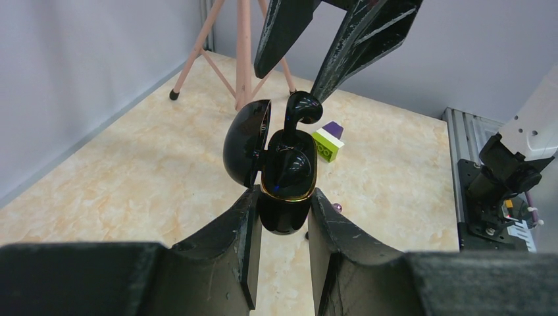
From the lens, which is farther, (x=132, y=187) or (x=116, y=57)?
(x=116, y=57)

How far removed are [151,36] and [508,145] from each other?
0.761 m

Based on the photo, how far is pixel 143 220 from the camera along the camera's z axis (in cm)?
44.7

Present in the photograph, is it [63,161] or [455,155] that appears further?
[455,155]

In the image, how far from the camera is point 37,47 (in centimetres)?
44.9

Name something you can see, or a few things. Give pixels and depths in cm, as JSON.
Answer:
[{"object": "charging case", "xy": [284, 216], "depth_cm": 11.2}]

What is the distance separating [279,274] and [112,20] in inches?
22.71

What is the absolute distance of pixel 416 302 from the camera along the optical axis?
0.031 m

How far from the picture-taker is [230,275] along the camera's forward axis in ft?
0.207

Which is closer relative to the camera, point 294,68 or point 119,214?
point 119,214

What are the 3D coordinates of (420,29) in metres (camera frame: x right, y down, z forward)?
(0.330, -0.308, 0.678)

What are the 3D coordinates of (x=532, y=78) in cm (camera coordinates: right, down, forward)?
(59.7, -19.1, 67.6)

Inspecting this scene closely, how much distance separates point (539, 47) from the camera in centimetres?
63.1

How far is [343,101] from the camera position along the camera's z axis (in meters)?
0.751

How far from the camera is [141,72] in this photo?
67.9 centimetres

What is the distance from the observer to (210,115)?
0.644m

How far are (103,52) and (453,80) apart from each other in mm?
822

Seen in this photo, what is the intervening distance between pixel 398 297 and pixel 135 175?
54.6 centimetres
